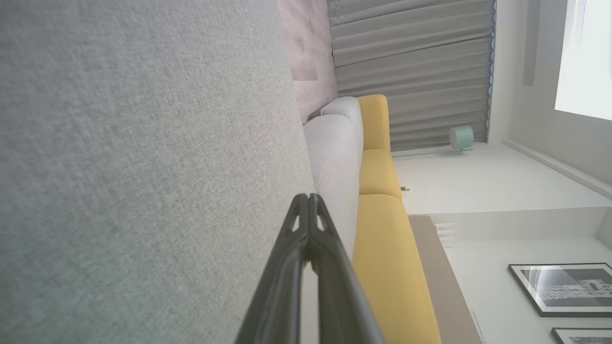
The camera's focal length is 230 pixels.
From the camera's point of view, which is nearer: point (453, 305) or point (182, 226)? Point (182, 226) is closest.
Could you work out the distance between point (489, 223) and point (499, 60)? ~7.4 ft
Estimate how far from the lens point (499, 60) is. Its depth is about 9.0 ft.
What is the depth value of point (356, 46)? It's 10.6 ft away.
the depth at point (489, 223)? That's 5.9 ft.
